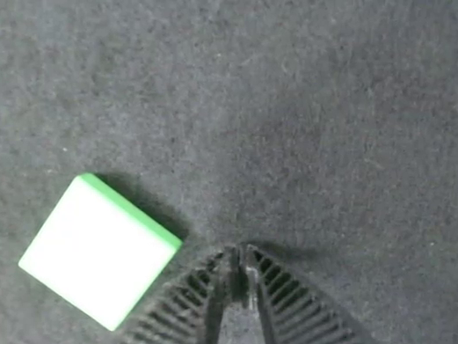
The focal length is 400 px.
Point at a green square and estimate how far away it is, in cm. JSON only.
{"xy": [99, 251], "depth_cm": 11.7}
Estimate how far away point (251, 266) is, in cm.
11.0
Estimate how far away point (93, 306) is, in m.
0.122
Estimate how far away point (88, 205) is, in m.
0.115
